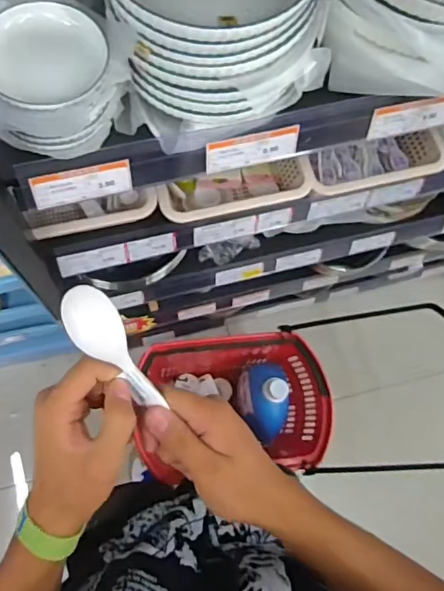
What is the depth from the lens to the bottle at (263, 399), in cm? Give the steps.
Edge pixels: (273, 363), (263, 446)
Actual size across the line of sight ≈ 22.7 cm
Size in the image = √((273 - 263)² + (446 - 363)²) = 84 px
Focal length ≈ 500 px
Distance from the camera = focal length · actual size / size in the image = 500 · 22.7 / 84 = 135.1 cm
